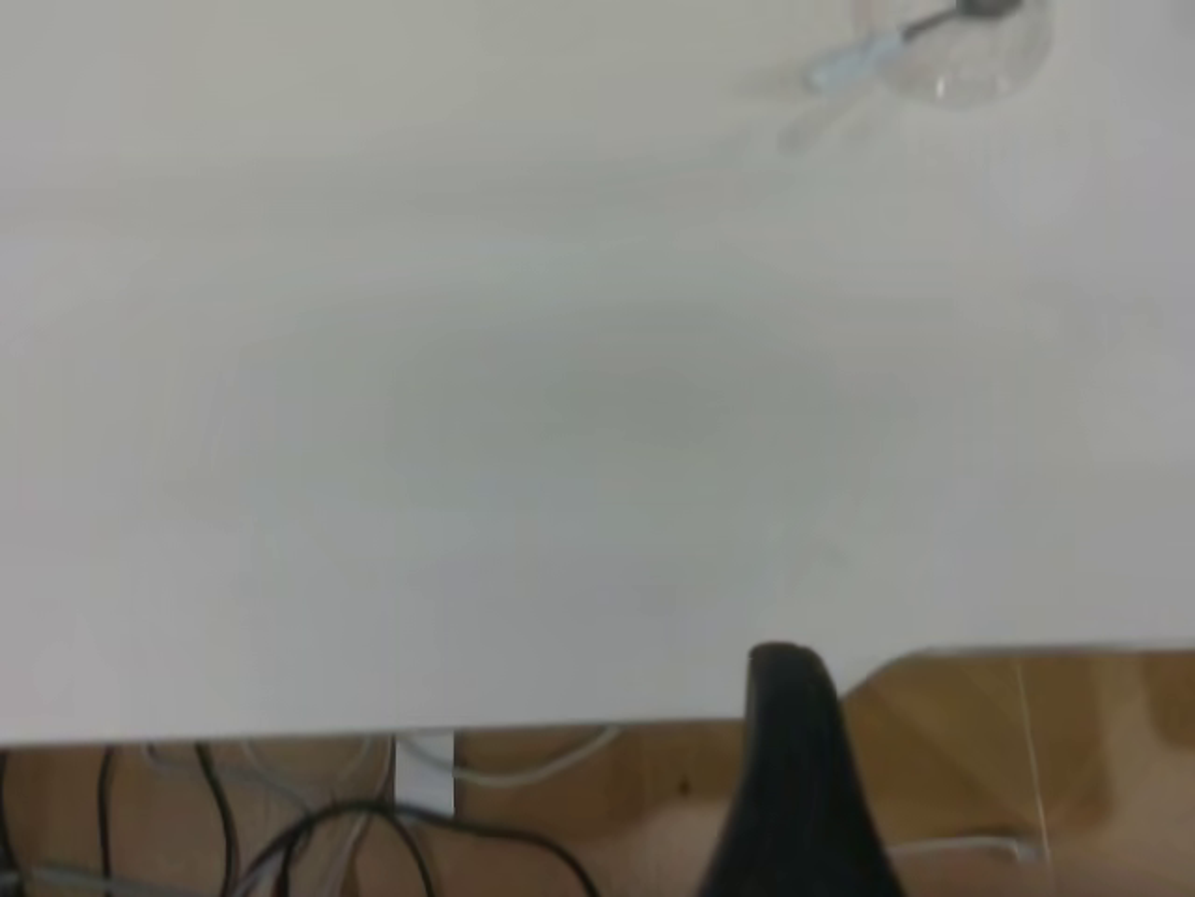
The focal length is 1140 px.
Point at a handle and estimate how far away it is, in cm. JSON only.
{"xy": [841, 70], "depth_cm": 53.3}
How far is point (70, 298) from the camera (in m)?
0.505
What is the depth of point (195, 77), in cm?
53.8
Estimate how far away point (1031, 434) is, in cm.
47.8
